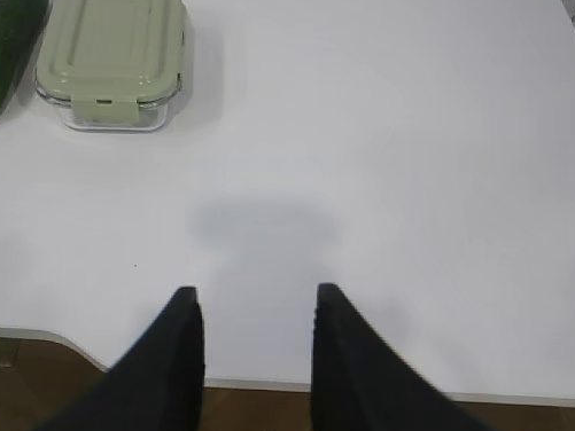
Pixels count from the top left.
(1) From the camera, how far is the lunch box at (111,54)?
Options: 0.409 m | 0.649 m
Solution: 0.409 m
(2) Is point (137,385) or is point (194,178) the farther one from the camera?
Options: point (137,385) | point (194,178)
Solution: point (194,178)
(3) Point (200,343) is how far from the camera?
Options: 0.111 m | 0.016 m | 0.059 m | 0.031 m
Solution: 0.111 m
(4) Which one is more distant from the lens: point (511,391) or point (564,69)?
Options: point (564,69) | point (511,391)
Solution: point (564,69)
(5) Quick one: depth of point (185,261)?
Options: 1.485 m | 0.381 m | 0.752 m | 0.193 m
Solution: 0.381 m
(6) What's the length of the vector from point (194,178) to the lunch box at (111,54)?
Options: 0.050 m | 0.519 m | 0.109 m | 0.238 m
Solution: 0.109 m
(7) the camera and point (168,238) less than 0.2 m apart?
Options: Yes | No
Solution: No
